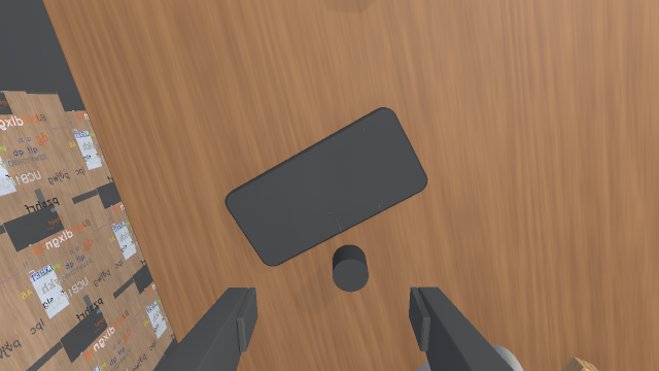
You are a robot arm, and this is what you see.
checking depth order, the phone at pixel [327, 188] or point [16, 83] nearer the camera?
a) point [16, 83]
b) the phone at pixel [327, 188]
b)

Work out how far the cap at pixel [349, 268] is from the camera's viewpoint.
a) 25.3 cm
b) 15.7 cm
a)

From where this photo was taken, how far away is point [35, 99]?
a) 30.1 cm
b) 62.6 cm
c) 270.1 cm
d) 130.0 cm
b)

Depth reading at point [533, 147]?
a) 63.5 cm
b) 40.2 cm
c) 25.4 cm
c)

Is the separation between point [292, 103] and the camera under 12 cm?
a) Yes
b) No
b)

